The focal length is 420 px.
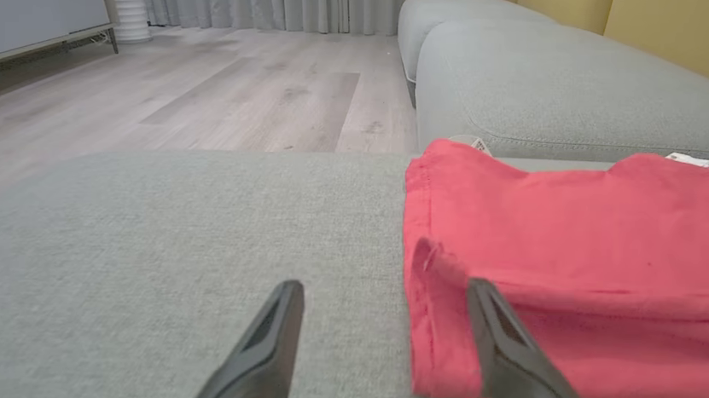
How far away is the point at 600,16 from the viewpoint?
145.7 cm

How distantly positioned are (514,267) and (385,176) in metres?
0.14

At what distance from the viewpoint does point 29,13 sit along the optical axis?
197.7 centimetres

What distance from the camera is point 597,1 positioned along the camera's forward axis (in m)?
1.46

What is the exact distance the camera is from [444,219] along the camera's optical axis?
241 millimetres

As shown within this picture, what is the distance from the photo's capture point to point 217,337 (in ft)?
0.58

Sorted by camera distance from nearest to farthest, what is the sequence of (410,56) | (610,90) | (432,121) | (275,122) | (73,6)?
(610,90)
(432,121)
(275,122)
(410,56)
(73,6)

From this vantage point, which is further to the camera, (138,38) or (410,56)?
(138,38)

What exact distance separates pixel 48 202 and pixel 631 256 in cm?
37.4

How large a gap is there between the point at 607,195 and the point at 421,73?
1.12 m

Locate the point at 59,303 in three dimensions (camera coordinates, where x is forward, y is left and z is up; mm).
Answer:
(201, 141, -50)

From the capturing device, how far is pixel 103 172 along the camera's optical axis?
35.2 cm

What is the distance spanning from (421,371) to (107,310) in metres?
0.15

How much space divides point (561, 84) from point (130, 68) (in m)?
2.24

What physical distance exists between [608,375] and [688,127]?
0.55 m

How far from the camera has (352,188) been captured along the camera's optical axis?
0.30 m

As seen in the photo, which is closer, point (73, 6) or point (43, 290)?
point (43, 290)

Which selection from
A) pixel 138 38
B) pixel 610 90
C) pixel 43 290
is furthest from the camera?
pixel 138 38

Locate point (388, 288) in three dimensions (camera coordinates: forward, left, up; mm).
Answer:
(199, -17, -43)

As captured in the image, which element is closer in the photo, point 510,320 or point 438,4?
point 510,320

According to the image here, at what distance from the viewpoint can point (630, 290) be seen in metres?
0.15

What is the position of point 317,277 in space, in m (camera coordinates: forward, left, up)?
(0.208, 0.018, -0.039)

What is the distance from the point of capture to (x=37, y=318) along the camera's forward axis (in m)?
0.19
